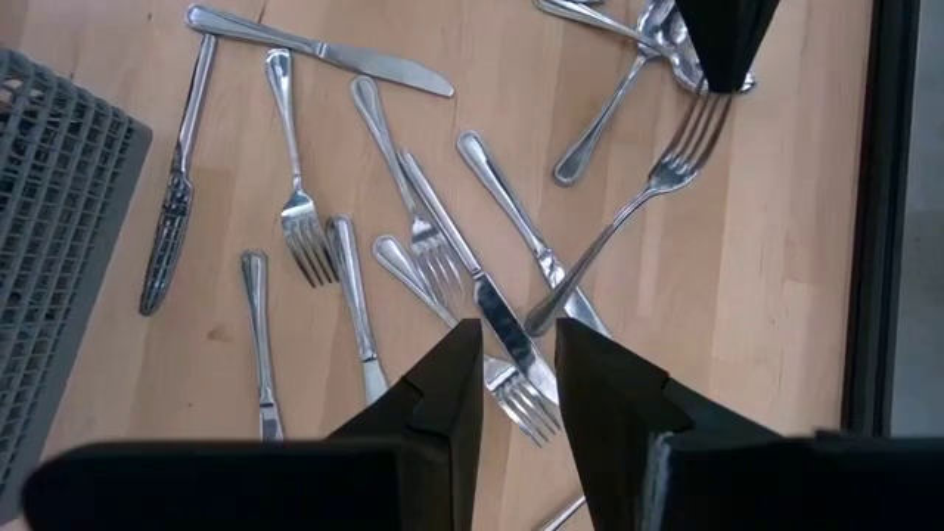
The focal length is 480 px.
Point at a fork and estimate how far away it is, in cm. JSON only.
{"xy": [303, 230], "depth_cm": 36.0}
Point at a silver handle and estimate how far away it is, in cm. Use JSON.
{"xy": [365, 95], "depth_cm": 37.4}
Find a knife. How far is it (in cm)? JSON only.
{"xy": [365, 61], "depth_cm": 37.7}
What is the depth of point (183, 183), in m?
0.367
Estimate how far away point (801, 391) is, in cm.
35.7
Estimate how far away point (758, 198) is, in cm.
37.0
